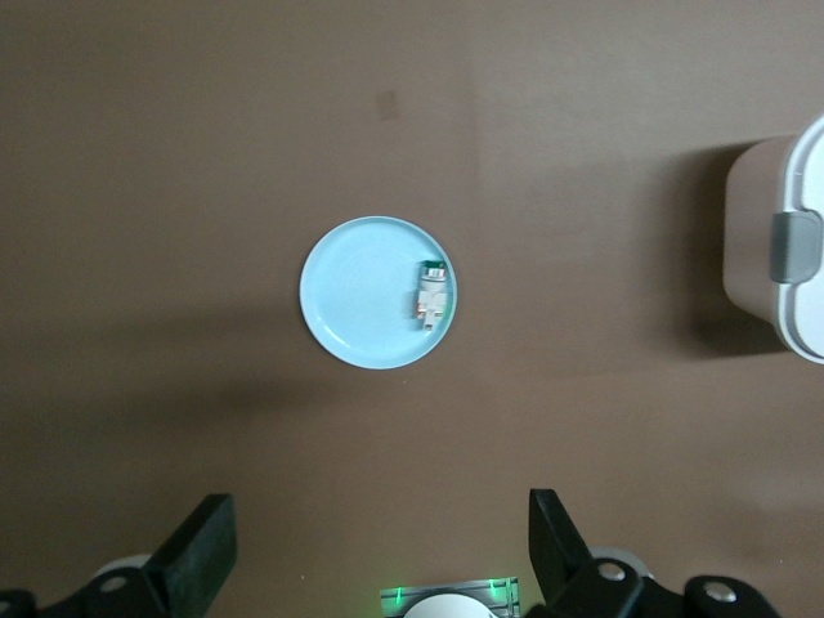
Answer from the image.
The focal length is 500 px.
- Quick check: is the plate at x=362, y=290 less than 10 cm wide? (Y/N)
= N.
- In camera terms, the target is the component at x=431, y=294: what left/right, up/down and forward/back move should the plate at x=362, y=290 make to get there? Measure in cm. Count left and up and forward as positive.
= [-8.3, -0.6, -3.0]
